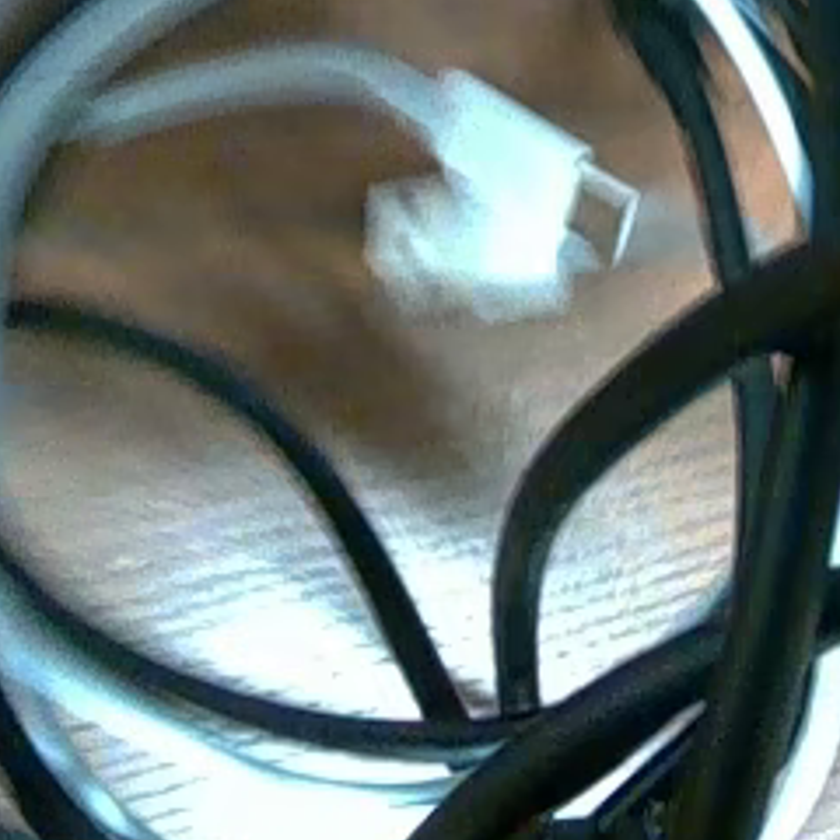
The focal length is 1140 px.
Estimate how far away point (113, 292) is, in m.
0.156
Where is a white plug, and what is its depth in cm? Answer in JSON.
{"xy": [495, 229], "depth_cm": 16.8}
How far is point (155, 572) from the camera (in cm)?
16.6
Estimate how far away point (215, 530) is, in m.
0.167
